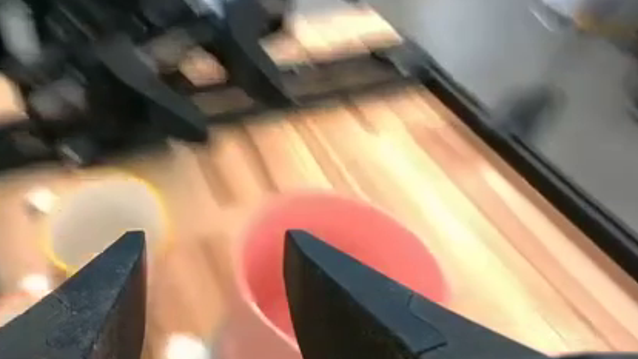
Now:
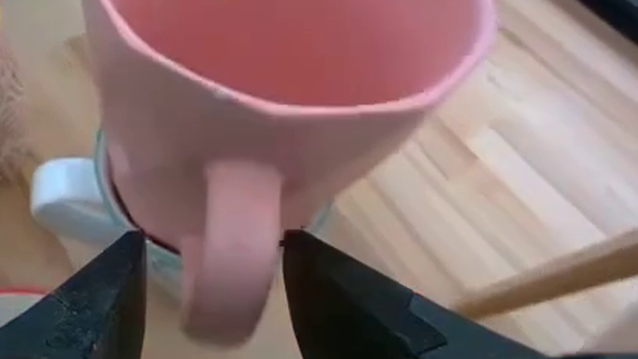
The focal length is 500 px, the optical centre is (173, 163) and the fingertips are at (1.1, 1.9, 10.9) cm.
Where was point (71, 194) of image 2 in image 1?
out of view
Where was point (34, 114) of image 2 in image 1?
[165, 292]
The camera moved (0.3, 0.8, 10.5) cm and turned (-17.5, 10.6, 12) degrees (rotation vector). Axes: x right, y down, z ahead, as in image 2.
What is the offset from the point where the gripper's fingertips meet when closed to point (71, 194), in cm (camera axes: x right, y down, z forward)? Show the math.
Same point in image 1: out of view, so can't triangulate
Depth: about 17.3 cm
Right of the camera = (x - centre x) * depth / focal length = (71 - 173) * 17.3 / 500 = -3.5 cm
Down from the camera = (y - centre y) * depth / focal length = (194 - 163) * 17.3 / 500 = 1.1 cm
Offset = (right, down, depth) - fingertips = (-3.5, 1.1, 17.3) - (1.1, 1.9, 10.9) = (-4.6, -0.8, 6.4) cm
If I closed now, would that point be between the fingertips? no
